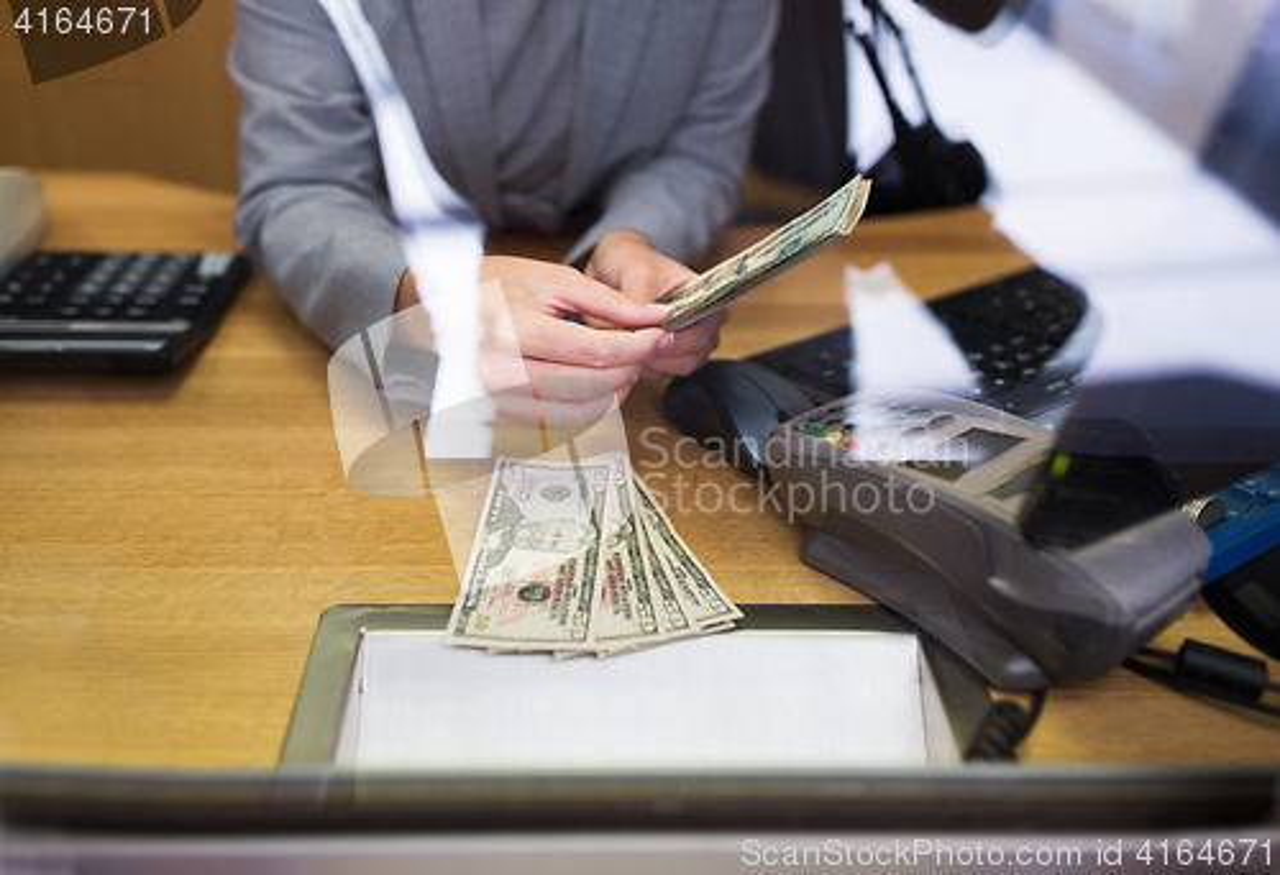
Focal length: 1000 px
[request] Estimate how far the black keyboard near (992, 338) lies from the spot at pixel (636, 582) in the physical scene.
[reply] Looks like 29.2 cm.
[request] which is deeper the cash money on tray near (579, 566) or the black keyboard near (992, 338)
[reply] the black keyboard
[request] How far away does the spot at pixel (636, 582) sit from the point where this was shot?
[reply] The spot at pixel (636, 582) sits about 48.2 cm away.
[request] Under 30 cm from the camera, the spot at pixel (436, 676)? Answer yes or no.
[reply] no
